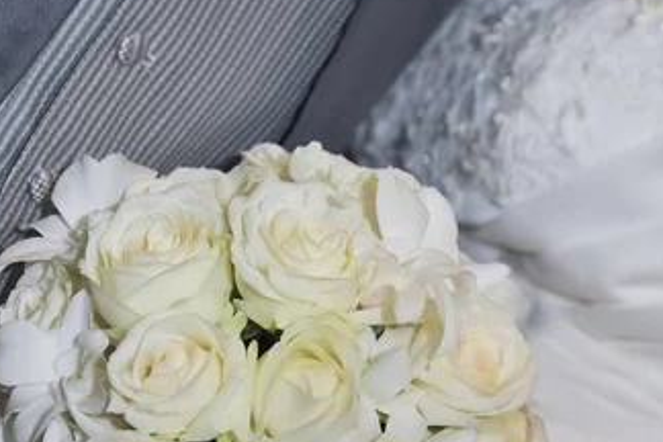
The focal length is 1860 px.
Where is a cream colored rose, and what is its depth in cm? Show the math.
Pixel: (162, 250)
Endpoints: (99, 312), (228, 183)
Apparent span = √((228 − 99)² + (312 − 183)²) = 182 px
Physical span ≈ 7.1 cm
Depth = focal length × physical span / apparent span = 1860 × 7.1 / 182 = 72.6 cm
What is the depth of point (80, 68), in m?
0.806
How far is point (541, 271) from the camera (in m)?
0.950
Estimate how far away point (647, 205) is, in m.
0.905
